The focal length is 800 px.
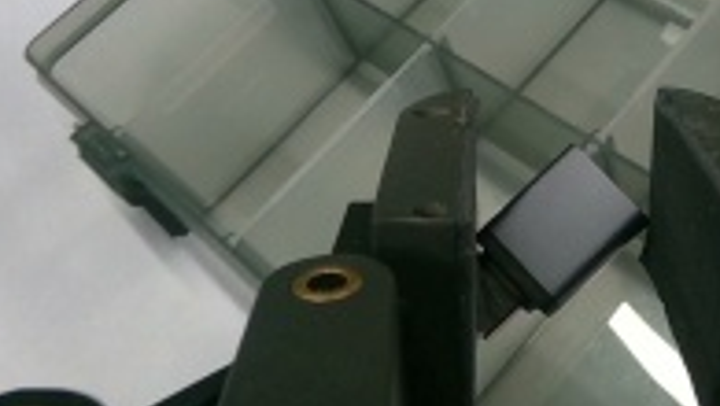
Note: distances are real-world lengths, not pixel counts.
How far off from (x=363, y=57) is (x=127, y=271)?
89 millimetres

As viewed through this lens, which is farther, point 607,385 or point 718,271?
point 607,385

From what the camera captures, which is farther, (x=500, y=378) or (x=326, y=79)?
(x=326, y=79)

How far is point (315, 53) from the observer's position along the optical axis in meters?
0.229

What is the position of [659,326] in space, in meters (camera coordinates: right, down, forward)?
(0.068, 0.028, 0.173)

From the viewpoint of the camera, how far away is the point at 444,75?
0.626ft

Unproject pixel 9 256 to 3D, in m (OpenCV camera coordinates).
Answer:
(-0.100, 0.015, 0.256)

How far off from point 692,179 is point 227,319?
0.506 feet

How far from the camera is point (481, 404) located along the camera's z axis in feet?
0.594

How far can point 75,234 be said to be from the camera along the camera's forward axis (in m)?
0.251

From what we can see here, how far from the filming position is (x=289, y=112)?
0.235 metres

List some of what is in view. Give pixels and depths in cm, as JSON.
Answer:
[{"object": "small black block", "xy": [566, 230], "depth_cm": 8.9}]

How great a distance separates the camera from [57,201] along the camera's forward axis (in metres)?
0.260

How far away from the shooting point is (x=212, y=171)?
22.7 centimetres

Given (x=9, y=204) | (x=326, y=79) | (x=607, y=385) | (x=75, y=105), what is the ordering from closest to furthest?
(x=607, y=385) < (x=75, y=105) < (x=326, y=79) < (x=9, y=204)

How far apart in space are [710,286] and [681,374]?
99 mm

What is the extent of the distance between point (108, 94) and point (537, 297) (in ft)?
0.596

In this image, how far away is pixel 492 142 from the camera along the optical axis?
0.207m
